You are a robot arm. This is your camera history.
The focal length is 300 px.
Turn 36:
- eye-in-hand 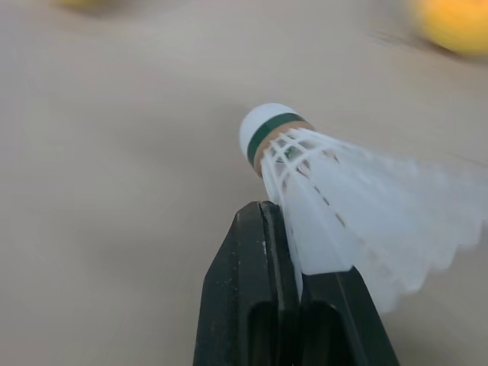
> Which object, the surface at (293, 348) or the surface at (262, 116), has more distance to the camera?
The surface at (262, 116).
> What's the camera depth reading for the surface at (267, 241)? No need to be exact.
66 mm.
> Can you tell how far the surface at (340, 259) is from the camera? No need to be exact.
63 mm.
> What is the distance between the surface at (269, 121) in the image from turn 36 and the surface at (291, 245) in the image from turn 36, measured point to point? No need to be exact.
57 mm.
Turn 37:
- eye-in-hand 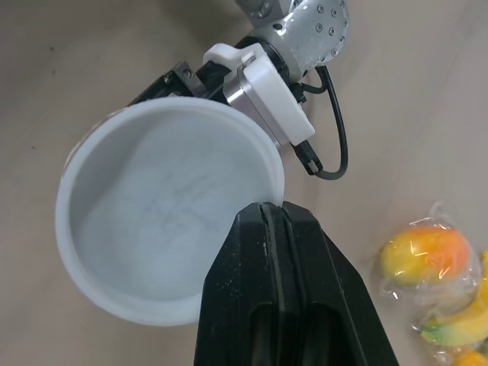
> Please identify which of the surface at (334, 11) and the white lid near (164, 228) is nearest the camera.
The white lid near (164, 228).
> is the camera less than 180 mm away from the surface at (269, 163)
Yes.
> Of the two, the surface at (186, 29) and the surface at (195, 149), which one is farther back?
The surface at (186, 29).
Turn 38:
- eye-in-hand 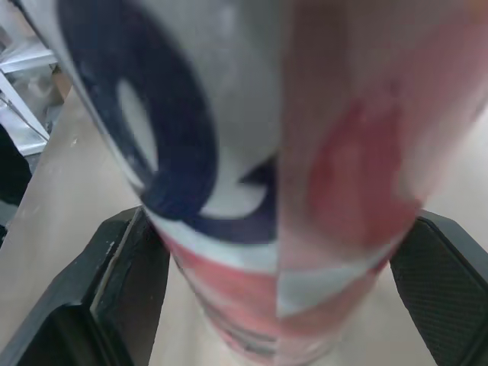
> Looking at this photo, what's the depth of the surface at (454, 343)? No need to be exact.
63 mm.
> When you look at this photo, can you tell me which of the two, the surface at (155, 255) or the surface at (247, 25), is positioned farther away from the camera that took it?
The surface at (155, 255).
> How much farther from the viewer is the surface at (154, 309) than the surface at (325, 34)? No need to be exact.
21 mm.
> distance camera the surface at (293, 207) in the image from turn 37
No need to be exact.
85 mm.
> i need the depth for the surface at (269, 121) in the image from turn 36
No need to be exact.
109 mm.
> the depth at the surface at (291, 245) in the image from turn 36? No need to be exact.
66 mm.
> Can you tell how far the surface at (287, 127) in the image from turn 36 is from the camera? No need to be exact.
107 mm.
